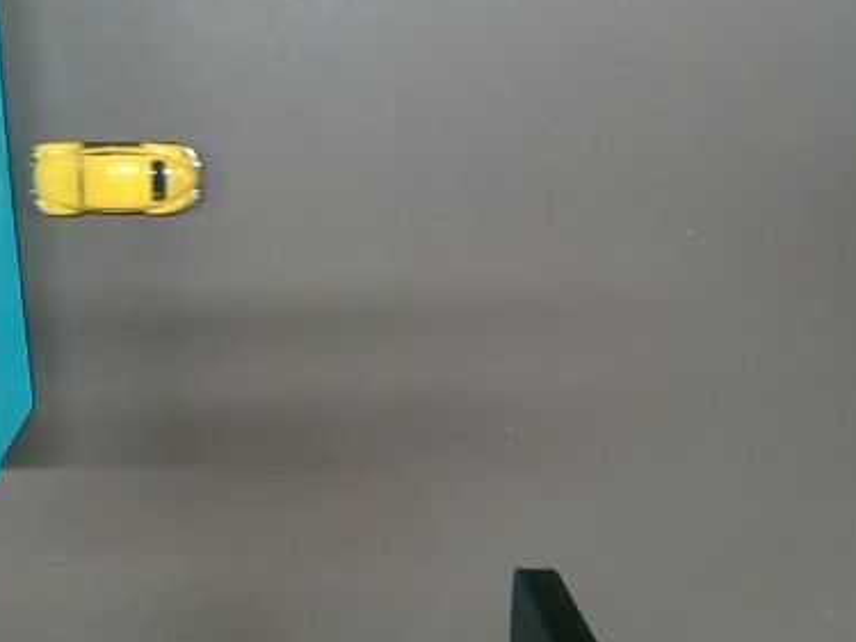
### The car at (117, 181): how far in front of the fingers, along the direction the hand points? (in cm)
40 centimeters

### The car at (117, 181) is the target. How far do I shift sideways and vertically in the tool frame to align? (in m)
left 0.11 meters / up 0.07 meters

